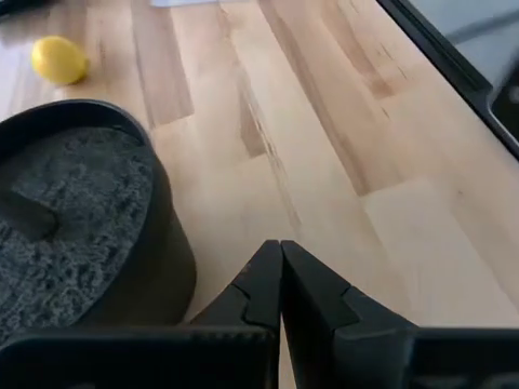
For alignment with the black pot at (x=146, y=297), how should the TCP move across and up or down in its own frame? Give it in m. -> left 0.052m / down 0.028m
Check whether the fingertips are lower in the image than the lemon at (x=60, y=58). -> yes
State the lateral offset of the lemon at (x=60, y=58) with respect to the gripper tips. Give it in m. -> left 0.189m
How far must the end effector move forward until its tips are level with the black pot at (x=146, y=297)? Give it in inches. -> roughly 0.7in
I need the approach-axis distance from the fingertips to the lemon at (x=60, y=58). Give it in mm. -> roughly 246mm
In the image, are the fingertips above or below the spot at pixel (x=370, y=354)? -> above
